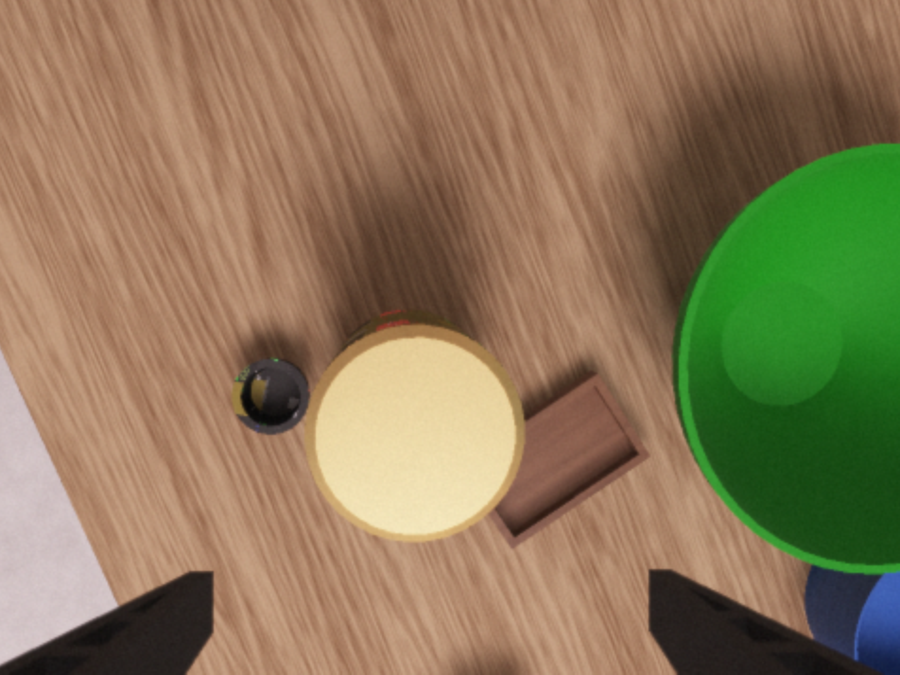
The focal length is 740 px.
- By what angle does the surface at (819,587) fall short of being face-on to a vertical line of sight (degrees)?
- ~80°
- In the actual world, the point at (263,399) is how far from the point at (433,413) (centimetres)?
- ~13 centimeters
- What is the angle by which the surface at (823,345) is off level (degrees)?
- ~0°
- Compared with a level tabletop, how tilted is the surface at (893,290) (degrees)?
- ~49°
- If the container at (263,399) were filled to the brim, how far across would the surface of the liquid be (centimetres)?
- ~3 centimeters
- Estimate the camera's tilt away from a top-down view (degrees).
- ~7°
